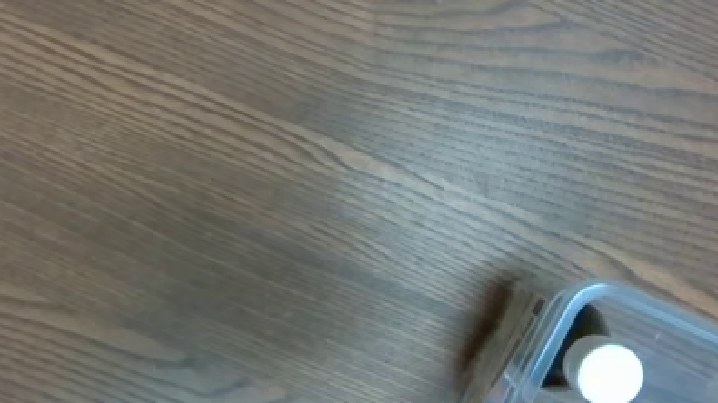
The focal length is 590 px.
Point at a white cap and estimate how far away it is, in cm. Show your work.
Location: (604, 365)
Endpoints: (587, 399), (618, 343)
Size in the image = √((618 - 587)² + (399 - 343)²) = 64 px
Physical size ≈ 2.9 cm
Distance from the camera = focal length × physical size / size in the image = 590 × 2.9 / 64 = 26.7 cm
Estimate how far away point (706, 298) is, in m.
0.379
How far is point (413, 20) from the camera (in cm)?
36.2
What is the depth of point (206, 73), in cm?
36.3
